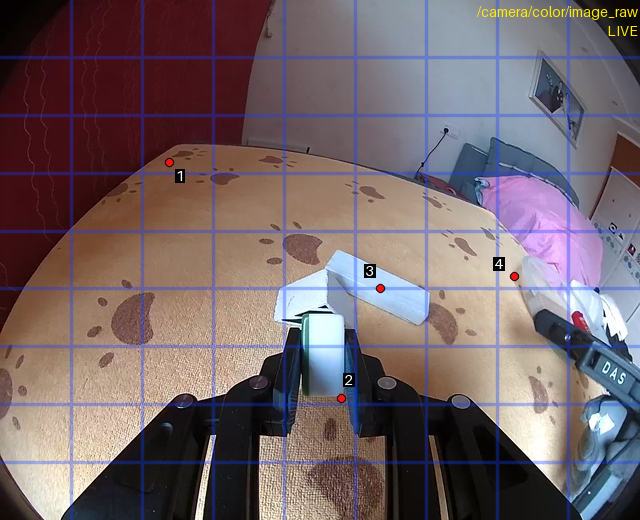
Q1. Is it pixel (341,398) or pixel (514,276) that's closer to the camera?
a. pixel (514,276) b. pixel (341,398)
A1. b.

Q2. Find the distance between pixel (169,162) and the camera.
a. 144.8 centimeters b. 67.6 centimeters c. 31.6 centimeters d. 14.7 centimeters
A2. c.

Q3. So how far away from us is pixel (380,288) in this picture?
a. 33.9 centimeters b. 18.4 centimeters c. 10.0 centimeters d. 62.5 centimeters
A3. b.

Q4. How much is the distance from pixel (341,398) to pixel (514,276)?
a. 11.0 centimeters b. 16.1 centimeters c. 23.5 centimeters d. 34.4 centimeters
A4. d.

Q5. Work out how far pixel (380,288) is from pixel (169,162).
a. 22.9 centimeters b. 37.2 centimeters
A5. b.

